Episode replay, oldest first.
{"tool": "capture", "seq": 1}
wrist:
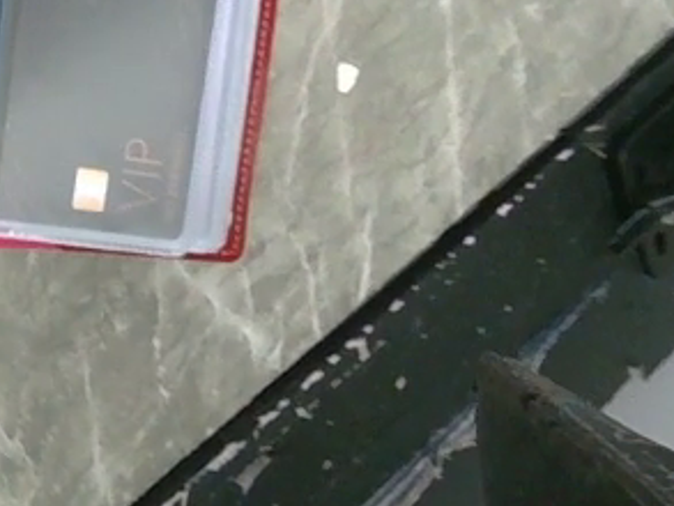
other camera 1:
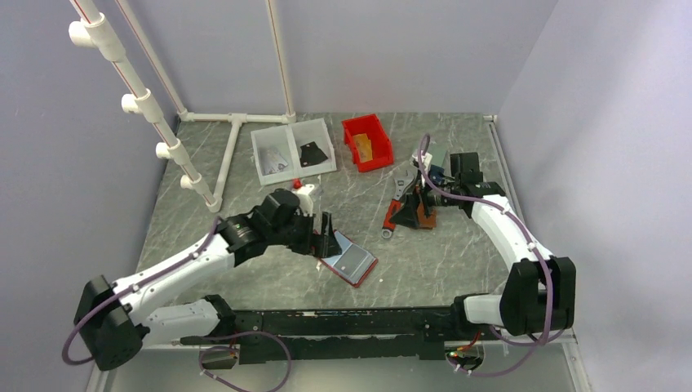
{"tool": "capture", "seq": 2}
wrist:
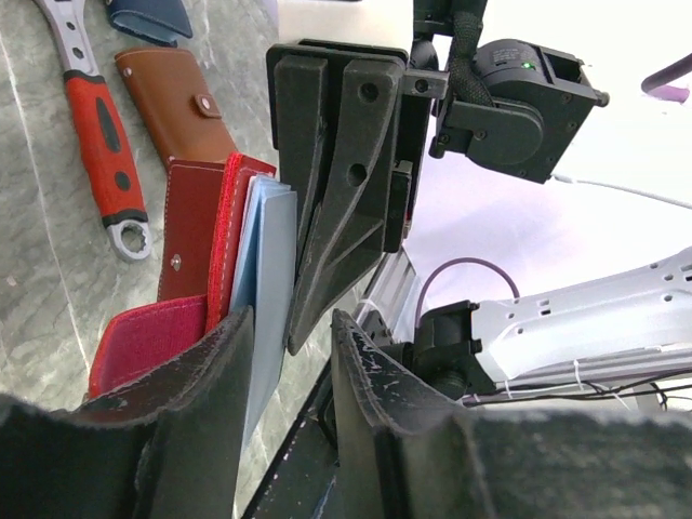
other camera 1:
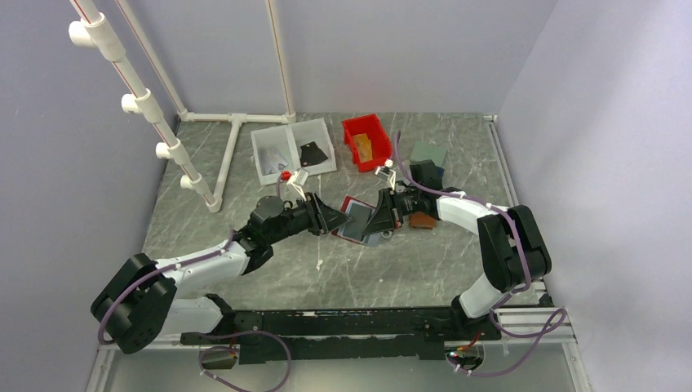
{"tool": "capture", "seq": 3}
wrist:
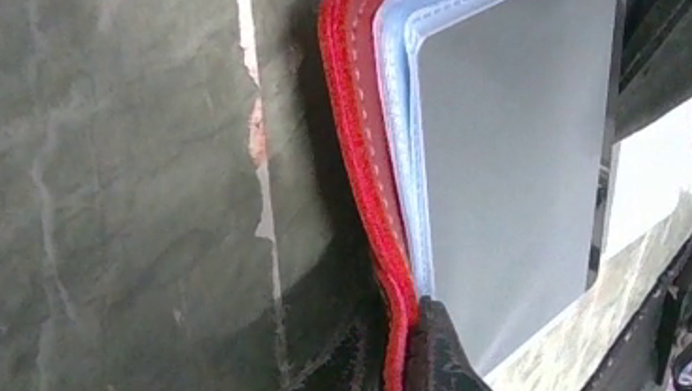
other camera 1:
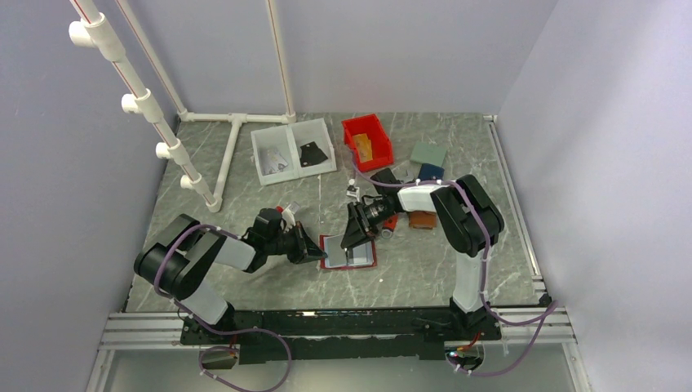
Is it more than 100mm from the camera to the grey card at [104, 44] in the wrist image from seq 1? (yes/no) yes
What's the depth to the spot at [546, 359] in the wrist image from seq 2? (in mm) It's 424mm away.
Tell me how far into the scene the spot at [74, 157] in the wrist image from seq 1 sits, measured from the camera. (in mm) 253mm or so.
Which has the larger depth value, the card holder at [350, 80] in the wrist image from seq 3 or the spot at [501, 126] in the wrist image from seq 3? The spot at [501, 126] in the wrist image from seq 3 is farther.
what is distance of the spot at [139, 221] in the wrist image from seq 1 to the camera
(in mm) 262mm, roughly.
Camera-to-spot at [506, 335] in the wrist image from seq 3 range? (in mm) Depth: 175mm.
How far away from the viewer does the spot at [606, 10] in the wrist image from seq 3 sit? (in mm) The spot at [606, 10] in the wrist image from seq 3 sits about 154mm away.
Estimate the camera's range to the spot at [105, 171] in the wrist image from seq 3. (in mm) That's 98mm.
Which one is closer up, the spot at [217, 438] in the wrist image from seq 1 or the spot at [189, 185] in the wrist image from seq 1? Closer: the spot at [189, 185] in the wrist image from seq 1
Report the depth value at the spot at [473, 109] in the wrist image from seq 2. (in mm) 256mm, roughly.
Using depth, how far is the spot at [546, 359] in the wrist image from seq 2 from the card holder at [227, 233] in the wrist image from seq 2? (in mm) About 367mm, straight-line.
